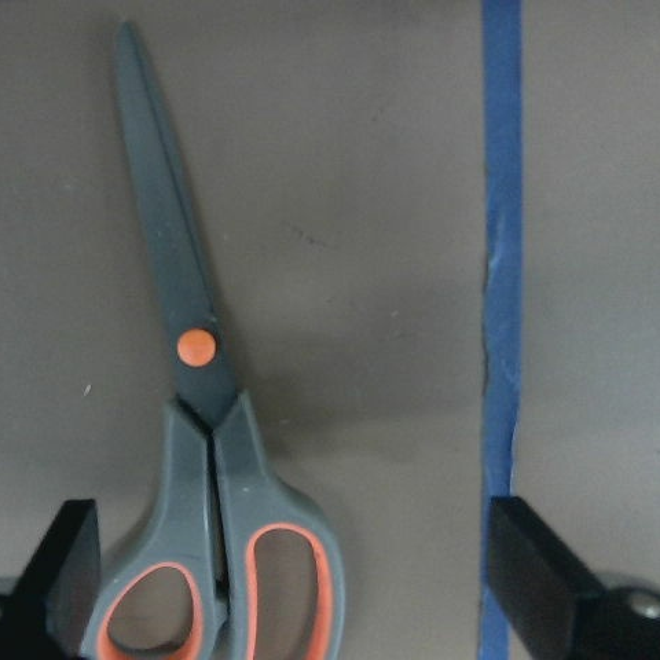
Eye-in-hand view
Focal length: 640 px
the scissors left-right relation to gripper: left
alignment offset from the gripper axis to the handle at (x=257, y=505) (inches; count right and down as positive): (-0.3, -0.3)
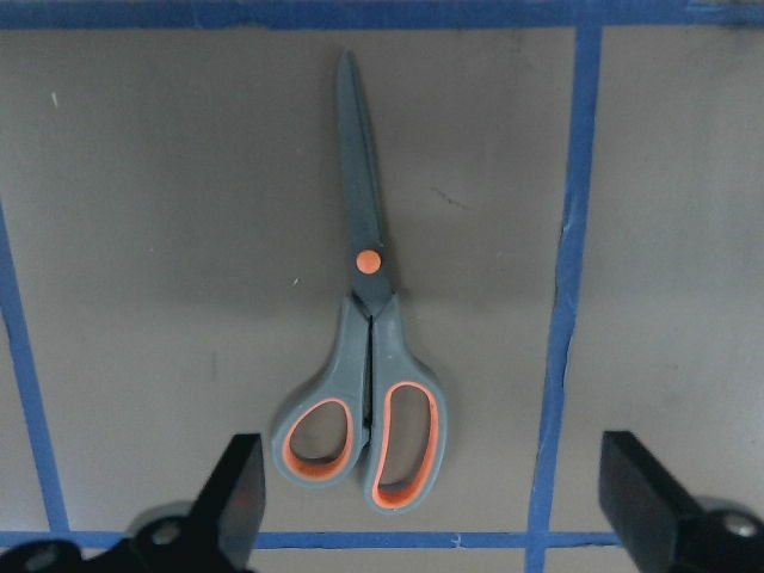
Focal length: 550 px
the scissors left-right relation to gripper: left
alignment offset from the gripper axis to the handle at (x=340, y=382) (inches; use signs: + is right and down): (-1.2, -0.3)
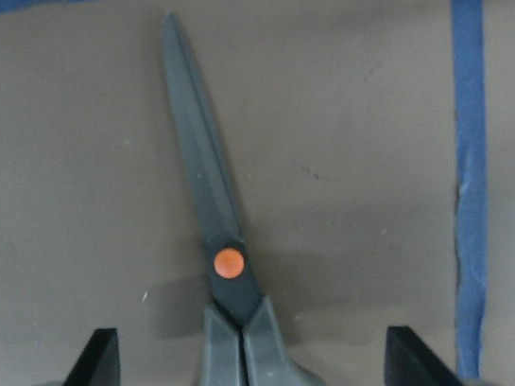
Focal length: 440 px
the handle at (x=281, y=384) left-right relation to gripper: right
